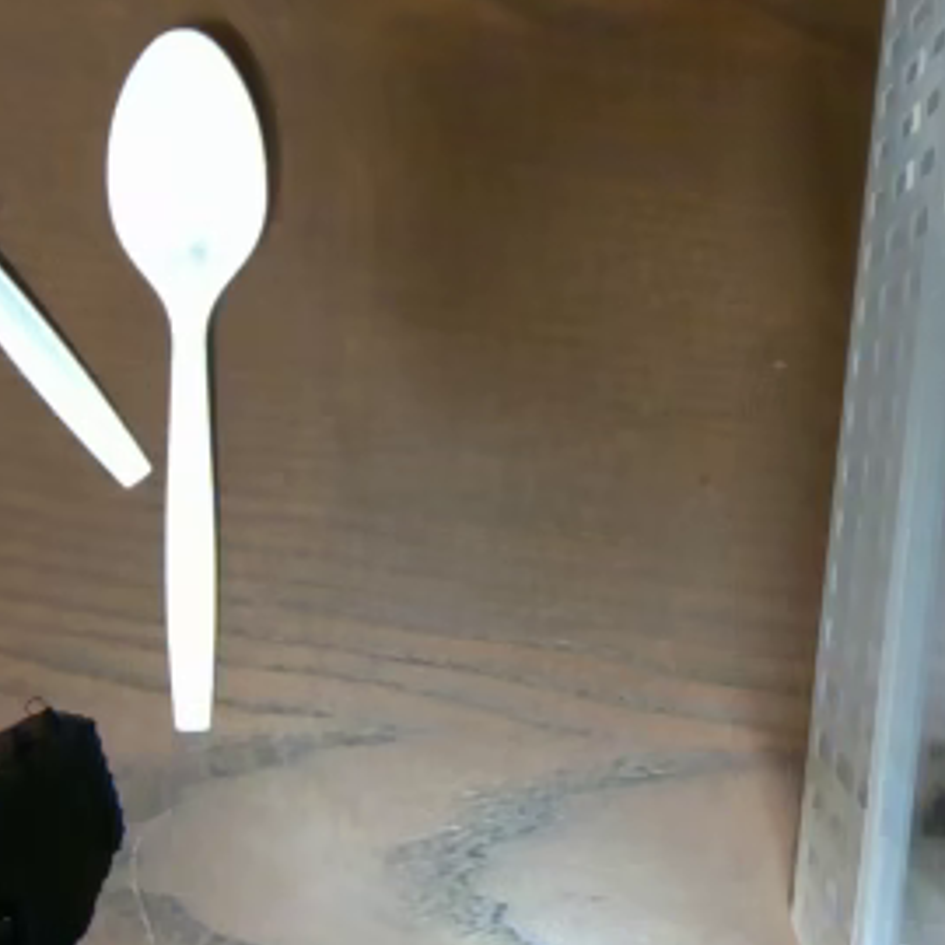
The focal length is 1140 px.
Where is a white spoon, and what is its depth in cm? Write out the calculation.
Position in the image: (187, 169)
Opposite edges: (187, 29), (187, 729)
Apparent size = 729 − 29 = 700 px
True size ≈ 17.3 cm
Depth = focal length × true size / apparent size = 1140 × 17.3 / 700 = 28.2 cm
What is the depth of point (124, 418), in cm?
27.9
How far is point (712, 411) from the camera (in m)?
0.296
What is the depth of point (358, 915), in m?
0.279
